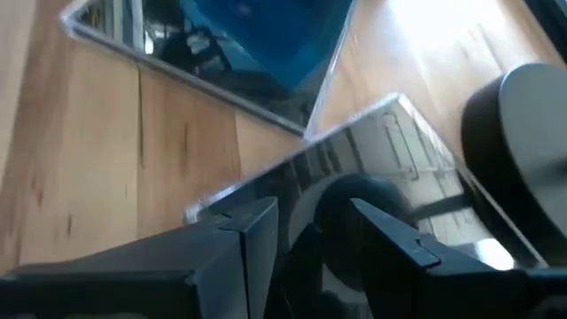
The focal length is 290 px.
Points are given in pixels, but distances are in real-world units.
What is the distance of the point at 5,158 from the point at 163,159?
0.053 m

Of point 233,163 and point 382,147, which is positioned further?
point 382,147

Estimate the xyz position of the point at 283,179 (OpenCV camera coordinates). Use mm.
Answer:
(-2, 8, 129)

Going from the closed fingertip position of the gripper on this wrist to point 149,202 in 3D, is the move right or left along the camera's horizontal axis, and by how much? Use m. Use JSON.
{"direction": "left", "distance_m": 0.064}

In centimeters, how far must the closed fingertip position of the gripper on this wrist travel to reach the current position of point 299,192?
2.1

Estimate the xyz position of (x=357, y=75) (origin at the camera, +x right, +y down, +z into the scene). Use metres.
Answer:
(0.041, -0.050, 0.170)

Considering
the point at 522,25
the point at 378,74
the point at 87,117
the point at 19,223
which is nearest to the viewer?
the point at 19,223

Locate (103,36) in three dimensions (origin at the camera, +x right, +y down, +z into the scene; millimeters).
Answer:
(-86, -58, 132)

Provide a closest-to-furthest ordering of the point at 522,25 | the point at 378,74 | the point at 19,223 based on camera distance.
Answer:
the point at 19,223, the point at 378,74, the point at 522,25

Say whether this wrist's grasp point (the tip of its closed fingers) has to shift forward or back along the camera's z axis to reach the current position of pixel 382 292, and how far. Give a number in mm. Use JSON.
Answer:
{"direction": "back", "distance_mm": 33}

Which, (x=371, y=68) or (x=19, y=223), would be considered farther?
(x=371, y=68)

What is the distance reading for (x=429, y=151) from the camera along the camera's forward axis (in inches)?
6.38

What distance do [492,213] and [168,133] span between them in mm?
172

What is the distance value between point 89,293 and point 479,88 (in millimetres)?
239

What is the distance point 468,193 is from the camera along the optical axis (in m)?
0.158

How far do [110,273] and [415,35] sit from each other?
227 mm

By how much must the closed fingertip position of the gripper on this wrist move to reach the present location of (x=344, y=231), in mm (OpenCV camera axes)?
(14, 13, 18)

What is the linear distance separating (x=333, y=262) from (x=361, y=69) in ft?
0.374

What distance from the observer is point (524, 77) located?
0.174m

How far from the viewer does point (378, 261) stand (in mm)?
77

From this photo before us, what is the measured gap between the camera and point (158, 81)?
0.132m

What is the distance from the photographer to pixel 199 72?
0.455 feet

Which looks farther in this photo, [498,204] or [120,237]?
[498,204]

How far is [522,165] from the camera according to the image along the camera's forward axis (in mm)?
144

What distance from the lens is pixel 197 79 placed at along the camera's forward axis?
13.7cm

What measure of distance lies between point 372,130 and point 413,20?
112 mm

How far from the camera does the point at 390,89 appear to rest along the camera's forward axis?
0.569 ft
